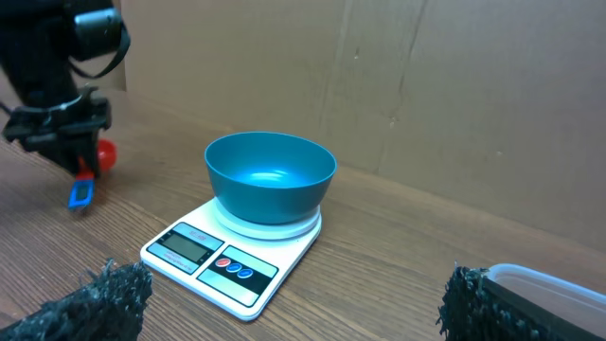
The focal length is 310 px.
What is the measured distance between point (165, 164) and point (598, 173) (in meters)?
0.711

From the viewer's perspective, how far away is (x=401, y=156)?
609mm

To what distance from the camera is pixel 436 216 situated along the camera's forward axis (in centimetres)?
51.9

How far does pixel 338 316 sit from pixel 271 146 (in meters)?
0.255

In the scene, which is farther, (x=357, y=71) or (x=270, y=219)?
(x=357, y=71)

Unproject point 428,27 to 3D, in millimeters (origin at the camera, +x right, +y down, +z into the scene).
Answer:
(219, -242, 522)

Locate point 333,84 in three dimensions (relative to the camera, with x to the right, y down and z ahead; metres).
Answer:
(0.068, -0.173, 0.631)

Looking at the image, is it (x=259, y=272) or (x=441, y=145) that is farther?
(x=441, y=145)

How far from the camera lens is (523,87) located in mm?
485

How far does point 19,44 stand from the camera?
0.297 metres

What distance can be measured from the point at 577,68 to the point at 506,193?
0.710ft

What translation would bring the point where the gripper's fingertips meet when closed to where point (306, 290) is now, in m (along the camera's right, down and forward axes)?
(0.006, 0.097, 0.240)

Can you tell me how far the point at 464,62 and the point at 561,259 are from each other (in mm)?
340

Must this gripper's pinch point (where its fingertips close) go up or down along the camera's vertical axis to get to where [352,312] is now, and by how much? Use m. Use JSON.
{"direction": "down", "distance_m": 0.113}

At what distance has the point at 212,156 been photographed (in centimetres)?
39.8

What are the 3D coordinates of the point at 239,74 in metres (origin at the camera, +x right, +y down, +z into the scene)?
(-0.147, -0.226, 0.733)

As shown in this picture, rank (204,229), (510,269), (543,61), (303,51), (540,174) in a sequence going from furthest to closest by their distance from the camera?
1. (303,51)
2. (540,174)
3. (543,61)
4. (204,229)
5. (510,269)

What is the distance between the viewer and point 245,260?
1.095ft

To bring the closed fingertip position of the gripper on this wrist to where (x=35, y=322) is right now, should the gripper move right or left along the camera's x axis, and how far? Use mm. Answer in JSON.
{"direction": "left", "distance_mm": 51}

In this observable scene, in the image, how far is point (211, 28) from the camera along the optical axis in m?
0.730

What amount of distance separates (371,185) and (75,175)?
0.477 metres

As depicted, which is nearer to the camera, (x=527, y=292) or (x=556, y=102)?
(x=527, y=292)

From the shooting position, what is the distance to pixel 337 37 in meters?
0.600

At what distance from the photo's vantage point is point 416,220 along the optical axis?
0.500 metres

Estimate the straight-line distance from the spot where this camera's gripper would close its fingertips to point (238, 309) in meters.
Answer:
0.220

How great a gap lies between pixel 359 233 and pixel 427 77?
311 millimetres

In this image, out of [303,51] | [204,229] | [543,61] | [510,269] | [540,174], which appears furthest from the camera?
[303,51]
